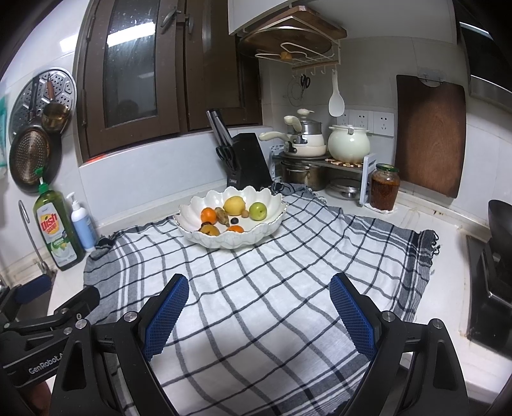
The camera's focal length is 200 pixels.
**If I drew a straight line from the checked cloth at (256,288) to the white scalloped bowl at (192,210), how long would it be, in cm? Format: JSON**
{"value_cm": 31.8}

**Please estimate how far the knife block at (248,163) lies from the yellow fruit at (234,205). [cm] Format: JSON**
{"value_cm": 18.5}

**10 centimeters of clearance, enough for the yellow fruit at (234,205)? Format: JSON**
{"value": true}

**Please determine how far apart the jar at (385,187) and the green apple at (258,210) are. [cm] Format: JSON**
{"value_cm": 40.9}

